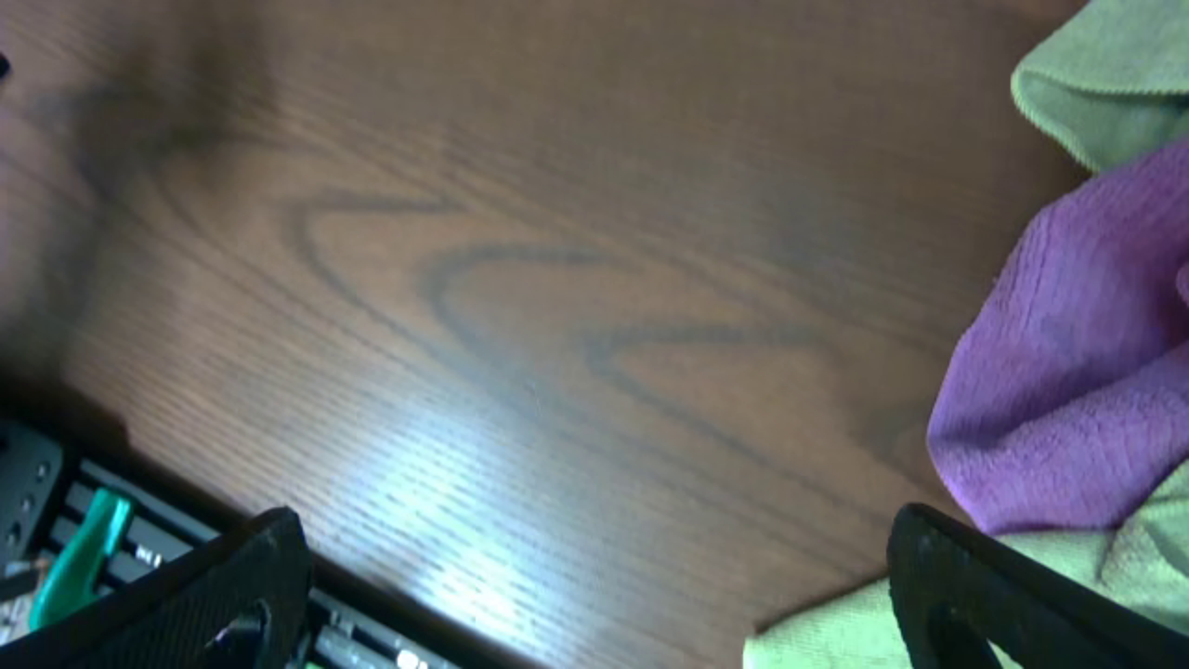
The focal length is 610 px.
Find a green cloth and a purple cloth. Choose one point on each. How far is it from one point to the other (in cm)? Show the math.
Green cloth: at (1100, 82), depth ~ 24.5 cm
Purple cloth: at (1059, 424), depth ~ 23.0 cm
Gap across the image ~ 14.1 cm
Depth gap = 24.5 - 23.0 = 1.5 cm
Distance = sqrt(gap across the image**2 + depth gap**2) = sqrt(14.1**2 + 1.5**2) = 14.2 cm
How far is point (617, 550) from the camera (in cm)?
29.4
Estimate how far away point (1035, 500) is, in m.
0.237
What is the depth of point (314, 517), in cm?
32.5
